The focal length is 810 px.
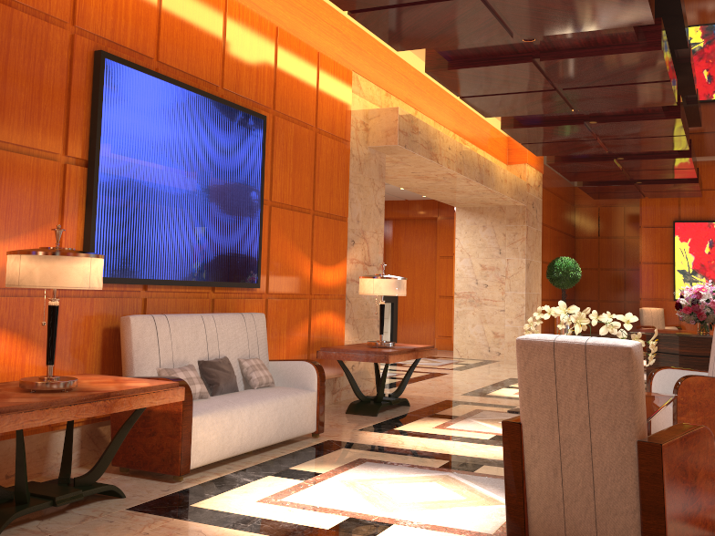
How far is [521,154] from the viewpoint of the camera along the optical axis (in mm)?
14409

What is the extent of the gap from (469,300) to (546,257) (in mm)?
3575

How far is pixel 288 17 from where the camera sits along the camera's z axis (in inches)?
285

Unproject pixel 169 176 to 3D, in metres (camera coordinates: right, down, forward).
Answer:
(-1.31, -0.64, 5.60)

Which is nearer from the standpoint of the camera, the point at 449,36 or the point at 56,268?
the point at 56,268

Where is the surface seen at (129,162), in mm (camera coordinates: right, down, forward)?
(-1485, -687, 5223)

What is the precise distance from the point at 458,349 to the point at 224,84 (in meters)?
9.44

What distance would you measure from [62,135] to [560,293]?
1566 cm

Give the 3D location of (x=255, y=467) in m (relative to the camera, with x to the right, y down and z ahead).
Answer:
(-0.64, 1.26, 5.19)

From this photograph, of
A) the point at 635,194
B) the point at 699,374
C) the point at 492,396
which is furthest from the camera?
the point at 635,194

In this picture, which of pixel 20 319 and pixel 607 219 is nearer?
pixel 20 319

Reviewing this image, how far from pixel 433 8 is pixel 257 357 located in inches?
117

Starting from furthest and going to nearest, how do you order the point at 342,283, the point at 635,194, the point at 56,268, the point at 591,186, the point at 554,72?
the point at 635,194, the point at 591,186, the point at 342,283, the point at 554,72, the point at 56,268

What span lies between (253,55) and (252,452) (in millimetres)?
3234

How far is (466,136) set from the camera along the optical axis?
40.1 ft

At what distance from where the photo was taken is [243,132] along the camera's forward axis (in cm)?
645

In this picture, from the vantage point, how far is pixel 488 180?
12100 mm

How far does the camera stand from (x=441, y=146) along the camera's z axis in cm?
1013

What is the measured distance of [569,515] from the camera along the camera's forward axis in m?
3.51

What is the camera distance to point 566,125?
10.1 meters

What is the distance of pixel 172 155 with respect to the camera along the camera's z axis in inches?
222

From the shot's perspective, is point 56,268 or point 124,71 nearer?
point 56,268

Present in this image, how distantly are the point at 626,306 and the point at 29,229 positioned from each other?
58.6 ft
